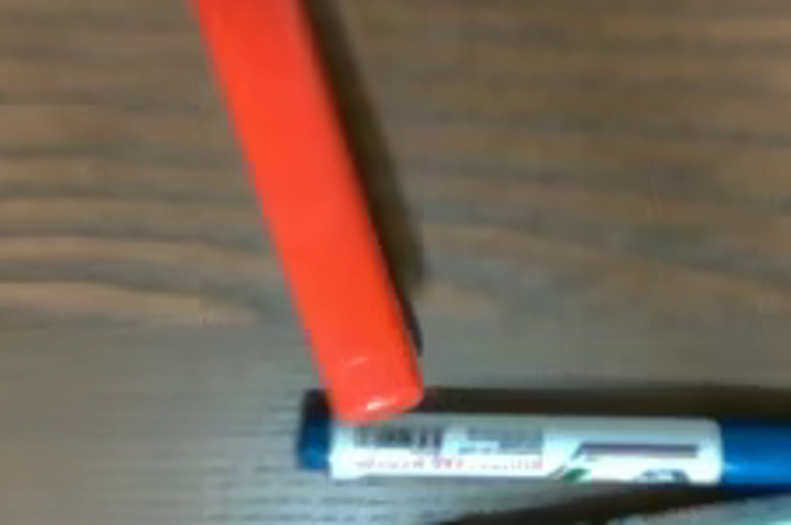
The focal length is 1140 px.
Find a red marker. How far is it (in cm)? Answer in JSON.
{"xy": [250, 5], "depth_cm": 23.9}
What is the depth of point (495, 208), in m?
0.275
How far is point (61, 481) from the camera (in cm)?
28.5
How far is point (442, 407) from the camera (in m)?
0.283
